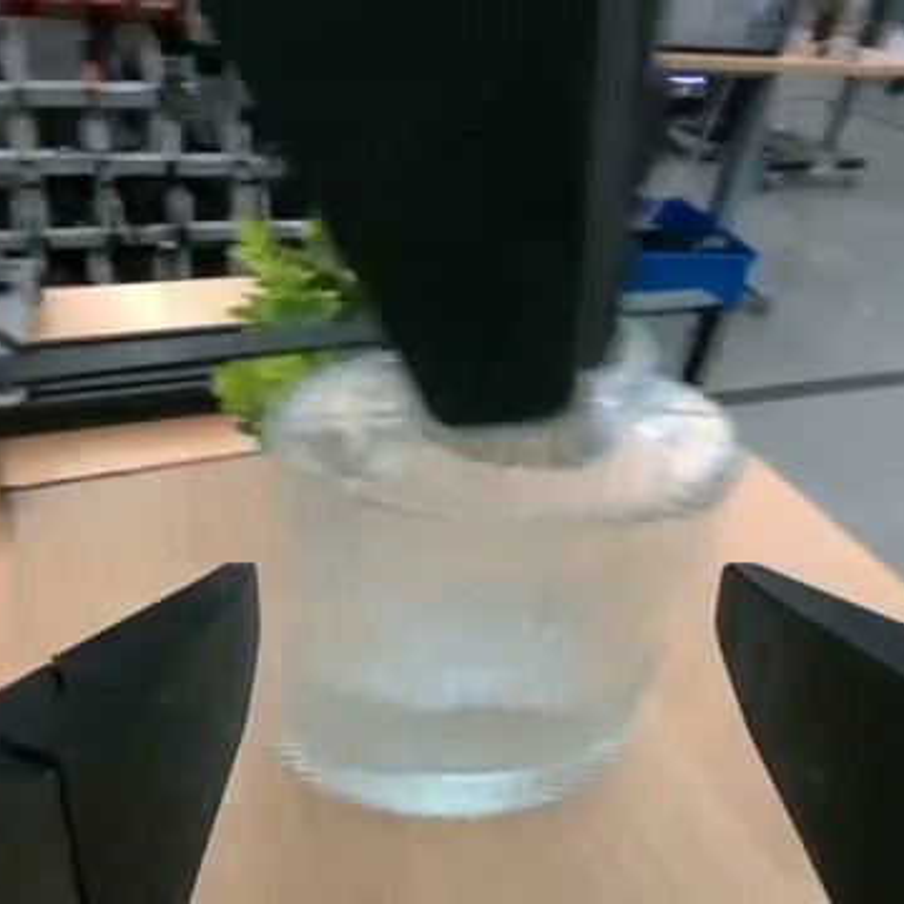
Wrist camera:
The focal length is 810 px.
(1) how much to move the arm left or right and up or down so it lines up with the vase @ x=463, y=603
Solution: left by 0.2 centimeters and down by 0.3 centimeters
